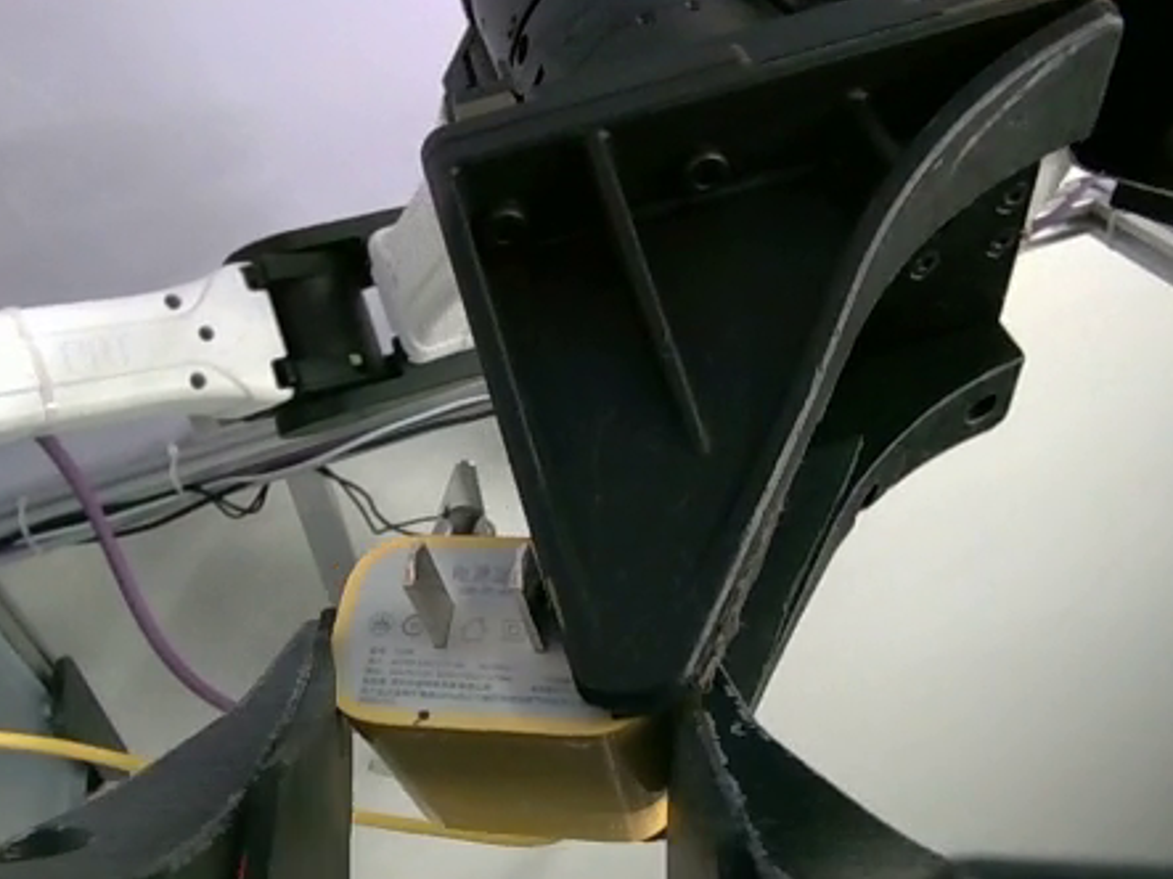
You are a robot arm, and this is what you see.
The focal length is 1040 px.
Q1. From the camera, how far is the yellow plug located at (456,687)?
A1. 4.8 inches.

